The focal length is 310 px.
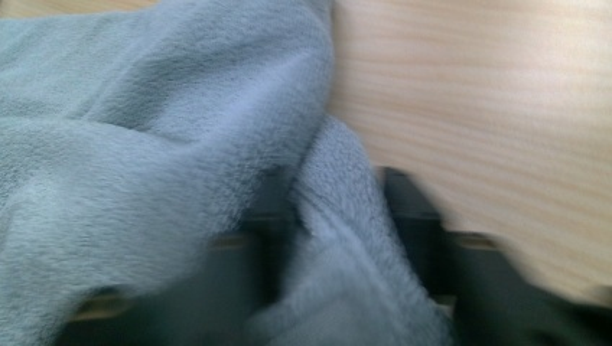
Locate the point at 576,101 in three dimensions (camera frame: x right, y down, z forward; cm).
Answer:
(12.5, -3.3, 14.3)

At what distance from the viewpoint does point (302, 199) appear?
0.333 feet

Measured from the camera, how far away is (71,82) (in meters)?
0.205

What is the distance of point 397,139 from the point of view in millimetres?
150

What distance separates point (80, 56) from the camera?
21.7 centimetres

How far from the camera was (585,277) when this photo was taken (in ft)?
0.353

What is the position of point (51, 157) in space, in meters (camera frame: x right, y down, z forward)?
(-0.136, -0.009, 0.166)

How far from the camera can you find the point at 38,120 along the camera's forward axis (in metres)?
0.188

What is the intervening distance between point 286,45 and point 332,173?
0.271 feet

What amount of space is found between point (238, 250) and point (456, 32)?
0.591ft

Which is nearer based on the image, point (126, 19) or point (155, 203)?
point (155, 203)

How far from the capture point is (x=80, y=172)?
0.151 m

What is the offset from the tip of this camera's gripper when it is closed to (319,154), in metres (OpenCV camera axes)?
(-0.003, -0.015, 0.008)

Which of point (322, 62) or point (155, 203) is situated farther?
point (322, 62)

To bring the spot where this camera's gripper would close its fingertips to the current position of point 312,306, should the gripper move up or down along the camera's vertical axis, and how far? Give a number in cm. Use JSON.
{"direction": "down", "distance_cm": 2.8}

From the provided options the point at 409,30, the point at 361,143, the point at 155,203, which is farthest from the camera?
the point at 409,30

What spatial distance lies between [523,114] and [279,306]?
0.139 m

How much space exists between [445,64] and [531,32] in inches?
2.00

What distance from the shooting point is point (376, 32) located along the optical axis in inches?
7.56

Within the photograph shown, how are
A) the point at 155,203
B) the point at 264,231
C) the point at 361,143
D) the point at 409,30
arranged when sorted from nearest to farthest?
the point at 264,231 < the point at 155,203 < the point at 361,143 < the point at 409,30

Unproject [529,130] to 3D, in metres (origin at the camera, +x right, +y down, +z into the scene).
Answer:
(0.101, -0.020, 0.140)

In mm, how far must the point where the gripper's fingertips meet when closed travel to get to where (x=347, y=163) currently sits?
14

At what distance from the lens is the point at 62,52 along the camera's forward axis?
0.225 m

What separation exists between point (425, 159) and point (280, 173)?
7.2cm

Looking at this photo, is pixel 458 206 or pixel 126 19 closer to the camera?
pixel 458 206

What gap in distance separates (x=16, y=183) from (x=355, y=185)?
0.607ft

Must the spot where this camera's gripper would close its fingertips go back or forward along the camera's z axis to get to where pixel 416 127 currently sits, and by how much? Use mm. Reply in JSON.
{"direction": "forward", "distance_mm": 40}
